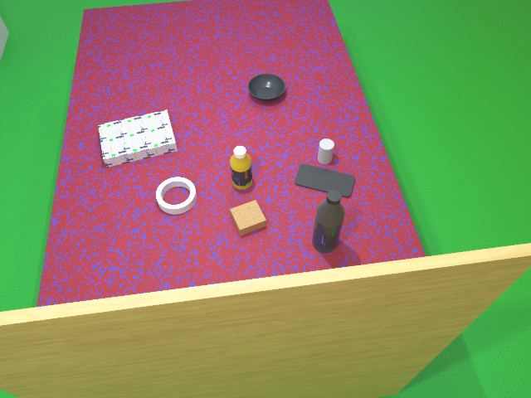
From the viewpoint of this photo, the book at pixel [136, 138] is 1.26m away.
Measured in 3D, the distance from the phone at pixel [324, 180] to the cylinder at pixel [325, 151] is 0.08m.
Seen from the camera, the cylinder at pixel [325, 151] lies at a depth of 1.20m.
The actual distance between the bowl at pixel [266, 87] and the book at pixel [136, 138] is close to 0.44m.
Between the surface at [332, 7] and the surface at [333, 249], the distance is 2.08m.
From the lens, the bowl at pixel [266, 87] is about 1.42m away.
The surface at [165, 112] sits 1.32m from the camera.
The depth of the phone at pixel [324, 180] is 1.21m.
